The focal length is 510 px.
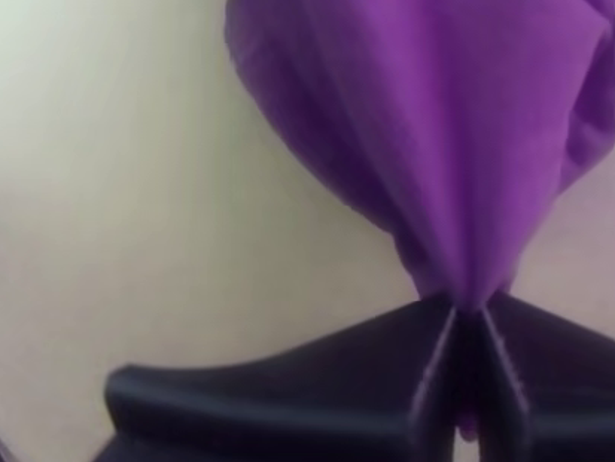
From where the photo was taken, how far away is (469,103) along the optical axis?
110 millimetres

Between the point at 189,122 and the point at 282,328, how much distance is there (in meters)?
0.089

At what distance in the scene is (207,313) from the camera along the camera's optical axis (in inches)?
8.00

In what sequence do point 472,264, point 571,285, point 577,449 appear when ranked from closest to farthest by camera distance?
1. point 577,449
2. point 472,264
3. point 571,285

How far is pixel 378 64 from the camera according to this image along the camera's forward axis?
0.372ft

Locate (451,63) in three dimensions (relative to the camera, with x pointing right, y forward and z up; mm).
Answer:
(33, 113, 40)

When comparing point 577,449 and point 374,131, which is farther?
point 374,131

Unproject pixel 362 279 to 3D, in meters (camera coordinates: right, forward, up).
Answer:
(0.020, 0.191, -0.018)

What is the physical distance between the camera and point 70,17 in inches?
8.74

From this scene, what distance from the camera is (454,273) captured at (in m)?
0.103

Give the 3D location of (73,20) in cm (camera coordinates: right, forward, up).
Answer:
(-12.4, 22.1, 9.5)

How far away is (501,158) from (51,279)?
0.673 feet

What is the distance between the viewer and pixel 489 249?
103 millimetres

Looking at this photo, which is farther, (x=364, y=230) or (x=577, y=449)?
(x=364, y=230)

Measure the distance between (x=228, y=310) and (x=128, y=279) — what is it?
48 mm

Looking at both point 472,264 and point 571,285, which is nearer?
point 472,264

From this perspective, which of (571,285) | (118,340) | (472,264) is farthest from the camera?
(118,340)

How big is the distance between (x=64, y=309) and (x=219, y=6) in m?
0.150

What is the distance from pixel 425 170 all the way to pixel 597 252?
0.357 ft

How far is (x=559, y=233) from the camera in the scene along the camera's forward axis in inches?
6.97

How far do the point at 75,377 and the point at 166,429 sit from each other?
205 millimetres

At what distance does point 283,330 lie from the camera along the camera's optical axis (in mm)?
197

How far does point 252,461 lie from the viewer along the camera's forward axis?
44 millimetres
